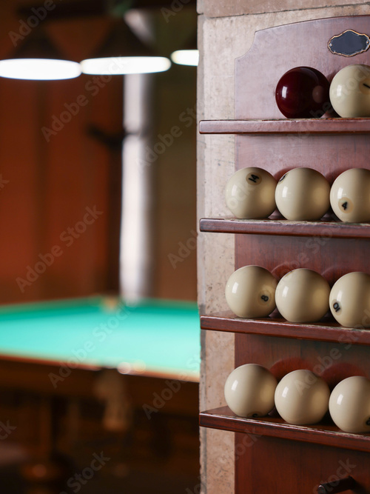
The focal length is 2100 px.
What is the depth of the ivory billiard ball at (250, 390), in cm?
267.6
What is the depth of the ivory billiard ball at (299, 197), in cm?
261.4
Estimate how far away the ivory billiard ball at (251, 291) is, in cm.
266.4
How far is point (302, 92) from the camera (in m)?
2.63
